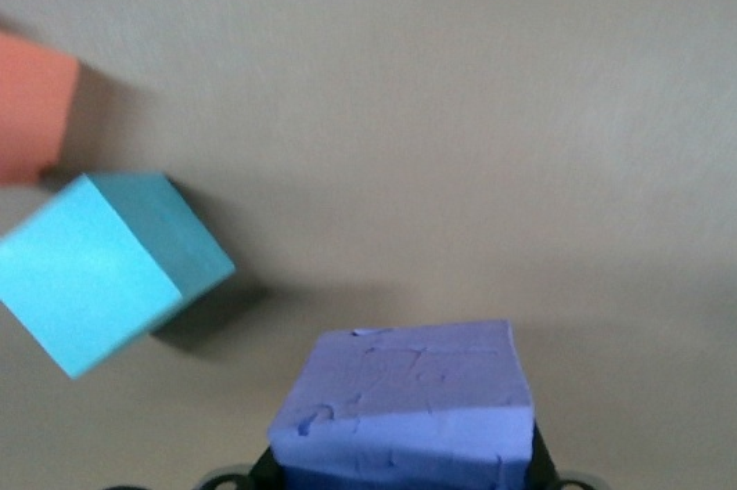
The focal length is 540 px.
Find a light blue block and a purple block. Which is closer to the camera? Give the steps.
Light blue block: pixel (104, 269), depth ≈ 21.1 cm
Purple block: pixel (403, 447), depth ≈ 11.7 cm
Comparison: 11.7 < 21.1
Closer to the camera: purple block
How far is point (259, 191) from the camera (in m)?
0.264
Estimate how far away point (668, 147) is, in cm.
26.3
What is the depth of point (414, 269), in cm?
27.2
